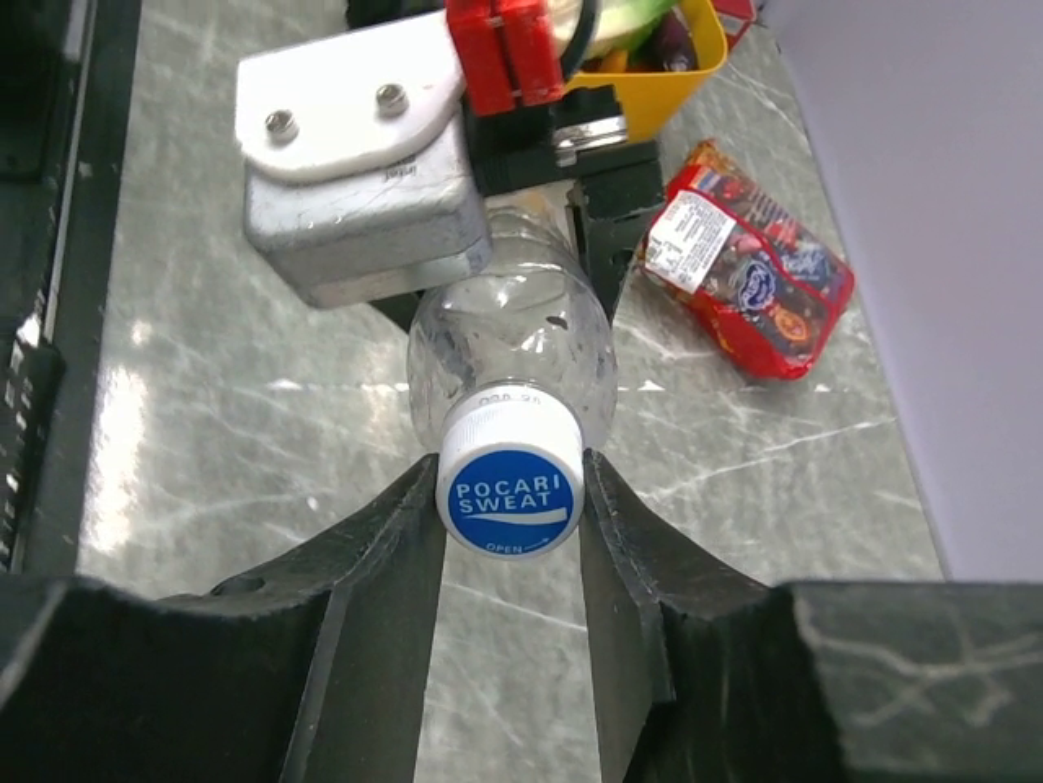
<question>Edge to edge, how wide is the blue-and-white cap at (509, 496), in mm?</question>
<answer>Around 28 millimeters.</answer>
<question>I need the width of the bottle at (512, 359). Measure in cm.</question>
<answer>Around 5.4 centimeters.</answer>
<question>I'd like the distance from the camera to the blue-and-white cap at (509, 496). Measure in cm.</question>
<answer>Around 12.8 centimeters.</answer>
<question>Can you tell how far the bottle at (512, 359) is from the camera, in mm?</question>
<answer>Around 152 millimeters.</answer>
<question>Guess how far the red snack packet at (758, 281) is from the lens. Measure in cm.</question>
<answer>Around 57.7 centimeters.</answer>
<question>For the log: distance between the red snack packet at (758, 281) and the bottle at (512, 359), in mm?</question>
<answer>Around 481 millimeters.</answer>
